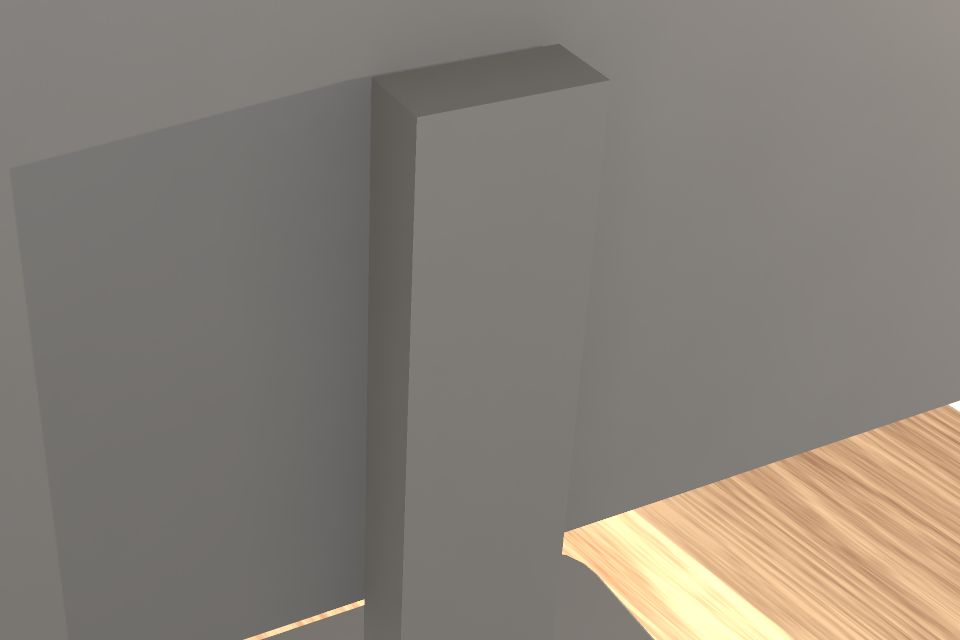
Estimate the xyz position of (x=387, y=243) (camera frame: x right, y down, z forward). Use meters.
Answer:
(-0.024, -0.020, 0.411)

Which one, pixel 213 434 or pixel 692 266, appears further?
pixel 692 266

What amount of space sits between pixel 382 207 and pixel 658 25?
9.4cm

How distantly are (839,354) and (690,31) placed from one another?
156 millimetres

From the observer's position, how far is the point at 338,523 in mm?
471

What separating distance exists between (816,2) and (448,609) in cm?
20.9

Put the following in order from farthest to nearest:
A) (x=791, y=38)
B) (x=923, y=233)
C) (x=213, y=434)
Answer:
(x=923, y=233) → (x=791, y=38) → (x=213, y=434)

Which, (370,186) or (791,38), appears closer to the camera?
(370,186)

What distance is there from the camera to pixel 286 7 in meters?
0.376

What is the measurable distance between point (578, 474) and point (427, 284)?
0.429 feet

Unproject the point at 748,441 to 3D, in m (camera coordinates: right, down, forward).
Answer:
(0.093, 0.042, 0.549)

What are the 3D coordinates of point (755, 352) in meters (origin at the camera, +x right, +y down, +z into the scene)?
(0.091, 0.011, 0.526)

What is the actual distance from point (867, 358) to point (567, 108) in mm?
207

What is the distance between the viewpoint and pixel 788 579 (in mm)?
665

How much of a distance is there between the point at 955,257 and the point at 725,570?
0.182 meters

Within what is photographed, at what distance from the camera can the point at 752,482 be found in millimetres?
719

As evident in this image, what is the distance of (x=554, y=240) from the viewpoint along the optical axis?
420 mm

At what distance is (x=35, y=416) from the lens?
0.399 m

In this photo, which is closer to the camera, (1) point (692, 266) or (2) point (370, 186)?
(2) point (370, 186)

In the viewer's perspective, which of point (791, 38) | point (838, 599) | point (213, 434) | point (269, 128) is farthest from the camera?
point (838, 599)

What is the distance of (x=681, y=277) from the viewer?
491 mm

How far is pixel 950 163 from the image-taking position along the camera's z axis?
527 millimetres

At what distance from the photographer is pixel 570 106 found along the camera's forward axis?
400 mm
